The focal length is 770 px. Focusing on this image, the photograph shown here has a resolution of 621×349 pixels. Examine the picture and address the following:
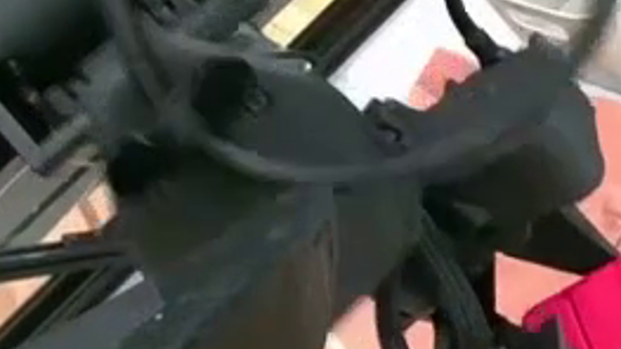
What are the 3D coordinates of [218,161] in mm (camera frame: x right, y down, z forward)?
(-19, -3, 179)

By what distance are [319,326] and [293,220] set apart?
16 mm

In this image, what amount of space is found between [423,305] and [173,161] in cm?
11.5

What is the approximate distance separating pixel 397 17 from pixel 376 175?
53.9cm

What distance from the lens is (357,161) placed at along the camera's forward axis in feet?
0.611

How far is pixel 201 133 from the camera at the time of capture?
0.179 m

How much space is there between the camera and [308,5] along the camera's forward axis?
810 millimetres

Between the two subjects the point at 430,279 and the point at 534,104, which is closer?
the point at 534,104

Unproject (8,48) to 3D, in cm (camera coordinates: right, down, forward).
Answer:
(-8.3, -3.6, 23.1)

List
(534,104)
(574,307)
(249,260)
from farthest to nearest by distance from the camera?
(574,307) → (534,104) → (249,260)

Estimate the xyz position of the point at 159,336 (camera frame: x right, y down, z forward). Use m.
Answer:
(-0.012, 0.013, 0.067)

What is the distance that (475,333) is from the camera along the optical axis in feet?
0.808

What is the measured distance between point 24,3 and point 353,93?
1.500 feet

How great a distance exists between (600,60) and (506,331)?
0.851 feet

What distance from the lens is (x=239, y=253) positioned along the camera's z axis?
0.084 metres

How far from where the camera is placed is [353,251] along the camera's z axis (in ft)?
0.614

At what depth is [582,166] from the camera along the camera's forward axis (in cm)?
23.9

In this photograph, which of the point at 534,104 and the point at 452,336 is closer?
the point at 534,104

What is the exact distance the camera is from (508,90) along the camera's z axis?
0.795 feet

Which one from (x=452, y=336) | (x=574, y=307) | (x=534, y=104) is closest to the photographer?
(x=534, y=104)

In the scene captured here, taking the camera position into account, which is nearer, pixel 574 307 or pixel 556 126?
pixel 556 126

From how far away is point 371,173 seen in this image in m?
0.186

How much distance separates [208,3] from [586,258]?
20.5 cm
